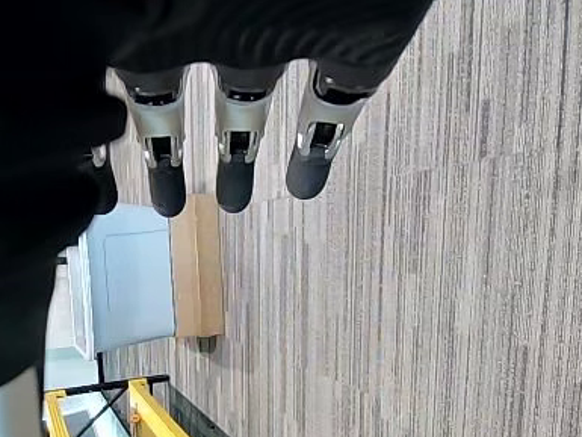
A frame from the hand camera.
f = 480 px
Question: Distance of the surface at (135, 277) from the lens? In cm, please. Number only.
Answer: 118.5

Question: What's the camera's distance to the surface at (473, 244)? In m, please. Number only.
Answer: 0.700

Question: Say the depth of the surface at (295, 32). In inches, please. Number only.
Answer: 3.0

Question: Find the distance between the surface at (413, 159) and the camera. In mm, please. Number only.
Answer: 784

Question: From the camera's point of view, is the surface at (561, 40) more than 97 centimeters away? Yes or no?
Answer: No.

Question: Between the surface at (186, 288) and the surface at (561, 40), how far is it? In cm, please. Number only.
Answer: 94.7

